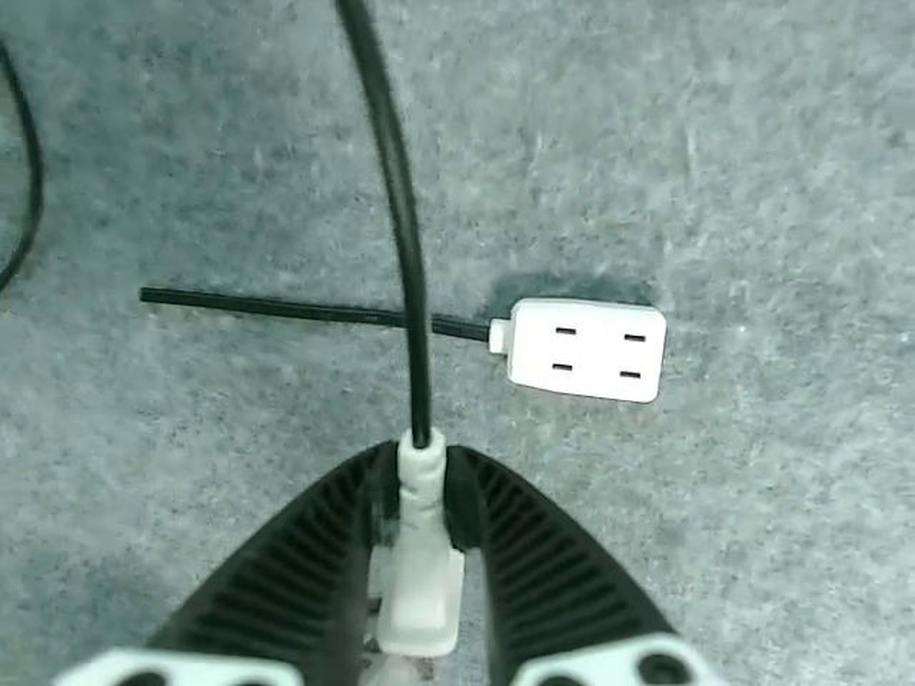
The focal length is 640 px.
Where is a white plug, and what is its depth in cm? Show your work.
Pixel: (566, 346)
Opposite edges: (489, 337), (662, 356)
Span in the image = √((662 − 489)² + (356 − 337)²) = 174 px
Physical span ≈ 5.7 cm
Depth = focal length × physical span ÷ span in the image = 640 × 5.7 ÷ 174 = 21.0 cm
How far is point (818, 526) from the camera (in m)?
0.226
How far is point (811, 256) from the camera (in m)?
0.208
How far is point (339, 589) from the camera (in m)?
0.092
